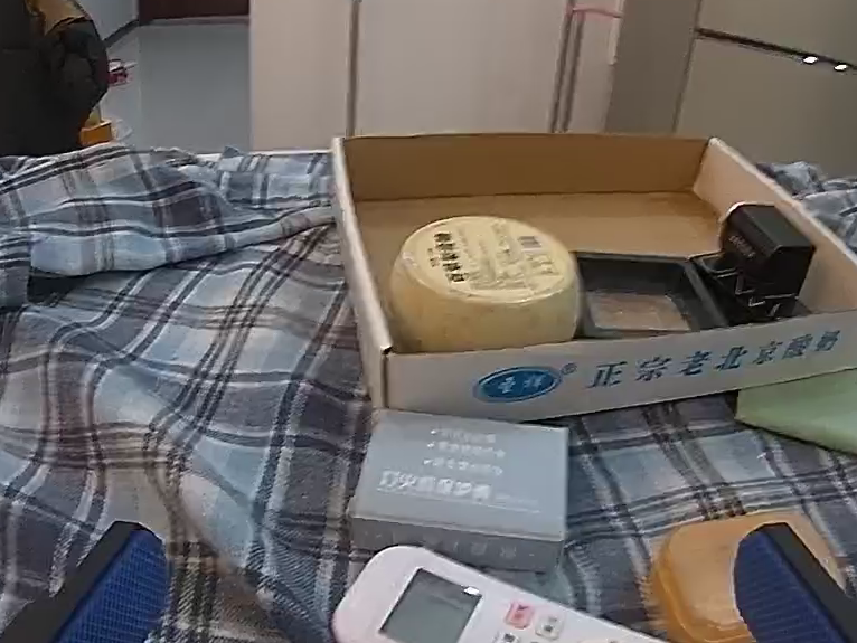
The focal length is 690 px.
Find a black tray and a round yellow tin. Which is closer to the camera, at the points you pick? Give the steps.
Black tray: pixel (636, 296), depth: about 31.9 cm
Round yellow tin: pixel (487, 285), depth: about 24.1 cm
Depths: 24.1 < 31.9
Closer: round yellow tin
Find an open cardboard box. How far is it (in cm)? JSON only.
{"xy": [630, 372], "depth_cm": 25.1}
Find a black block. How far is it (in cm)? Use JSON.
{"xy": [761, 255], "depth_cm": 29.6}
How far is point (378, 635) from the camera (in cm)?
16.6
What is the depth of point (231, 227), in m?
0.350
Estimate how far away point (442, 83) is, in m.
1.688
